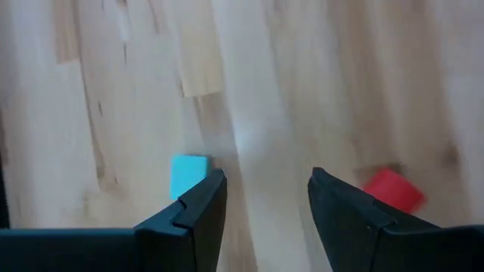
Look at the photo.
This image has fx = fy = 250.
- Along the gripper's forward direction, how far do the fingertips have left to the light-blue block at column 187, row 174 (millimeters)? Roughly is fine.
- I'd say 83 millimeters.
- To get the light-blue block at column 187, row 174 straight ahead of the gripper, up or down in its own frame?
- You'd move down.
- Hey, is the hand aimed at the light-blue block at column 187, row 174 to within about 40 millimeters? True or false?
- False
